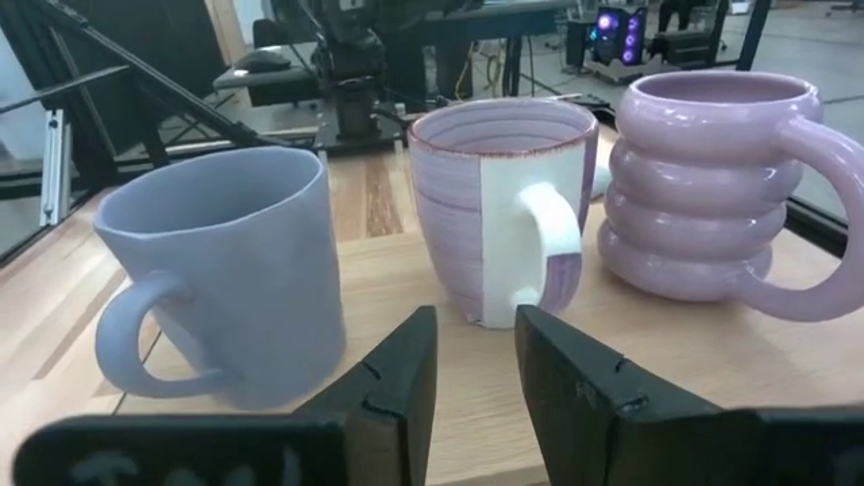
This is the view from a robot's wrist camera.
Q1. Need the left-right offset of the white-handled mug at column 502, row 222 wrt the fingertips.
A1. 0.7 inches to the right

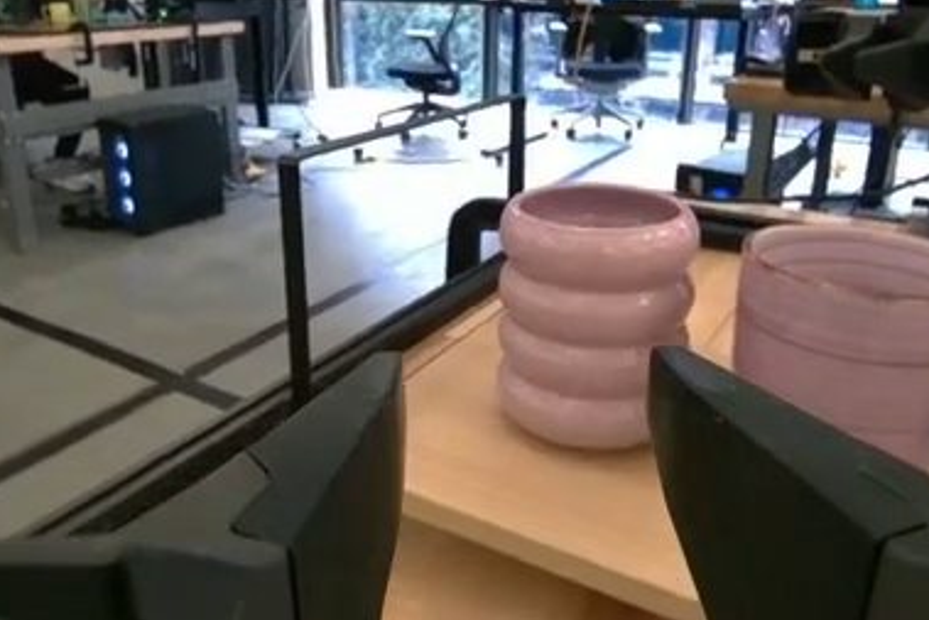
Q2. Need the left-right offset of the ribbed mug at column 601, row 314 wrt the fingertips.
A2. 2.1 inches to the right

